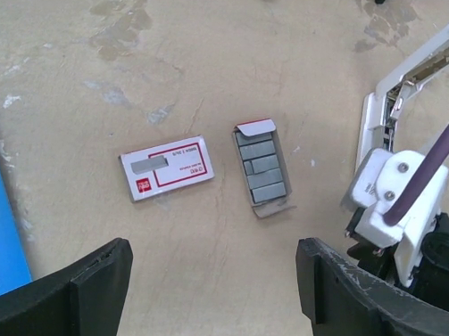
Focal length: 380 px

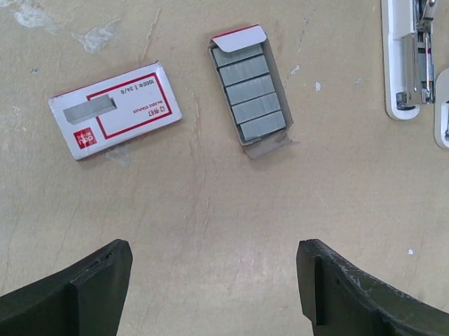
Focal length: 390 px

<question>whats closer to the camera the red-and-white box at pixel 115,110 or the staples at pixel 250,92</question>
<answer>red-and-white box</answer>
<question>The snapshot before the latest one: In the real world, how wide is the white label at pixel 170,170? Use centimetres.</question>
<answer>3.6</answer>
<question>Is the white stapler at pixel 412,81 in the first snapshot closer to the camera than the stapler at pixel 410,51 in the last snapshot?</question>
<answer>no</answer>
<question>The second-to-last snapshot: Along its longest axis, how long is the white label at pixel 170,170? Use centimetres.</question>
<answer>6.8</answer>
